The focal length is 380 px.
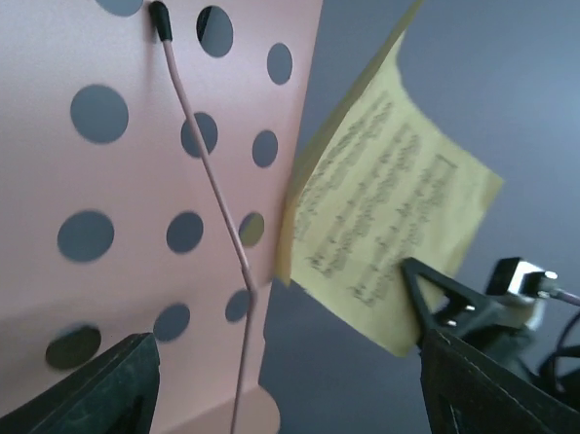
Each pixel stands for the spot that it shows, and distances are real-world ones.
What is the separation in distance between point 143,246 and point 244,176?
0.061 meters

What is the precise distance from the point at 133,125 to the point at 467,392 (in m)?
0.135

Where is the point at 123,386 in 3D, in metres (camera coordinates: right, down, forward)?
(-0.033, 0.034, 0.075)

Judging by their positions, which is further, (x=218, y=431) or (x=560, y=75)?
(x=560, y=75)

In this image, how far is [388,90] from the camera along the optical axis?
354 millimetres

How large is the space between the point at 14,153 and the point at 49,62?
3.0cm

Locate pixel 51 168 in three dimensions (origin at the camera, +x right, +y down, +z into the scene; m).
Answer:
(-0.079, -0.016, 0.125)

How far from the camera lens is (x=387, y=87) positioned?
35.3 centimetres

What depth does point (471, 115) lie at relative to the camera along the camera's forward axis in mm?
606

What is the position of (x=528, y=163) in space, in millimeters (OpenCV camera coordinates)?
(375, -83, 596)

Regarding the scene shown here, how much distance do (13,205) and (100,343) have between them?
0.214 feet

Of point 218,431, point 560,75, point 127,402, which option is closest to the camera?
point 127,402

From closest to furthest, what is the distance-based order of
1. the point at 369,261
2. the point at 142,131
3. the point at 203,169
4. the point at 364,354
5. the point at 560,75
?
the point at 142,131, the point at 203,169, the point at 369,261, the point at 560,75, the point at 364,354

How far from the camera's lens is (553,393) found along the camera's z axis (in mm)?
314

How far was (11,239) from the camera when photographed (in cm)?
12.1

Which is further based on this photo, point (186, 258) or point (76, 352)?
point (186, 258)

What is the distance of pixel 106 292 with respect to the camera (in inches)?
5.92

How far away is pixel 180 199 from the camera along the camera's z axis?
0.167 m

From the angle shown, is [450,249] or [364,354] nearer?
[450,249]

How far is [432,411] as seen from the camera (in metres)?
0.088

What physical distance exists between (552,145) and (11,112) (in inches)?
26.89

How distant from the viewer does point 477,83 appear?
1.964 ft

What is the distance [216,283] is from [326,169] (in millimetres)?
186
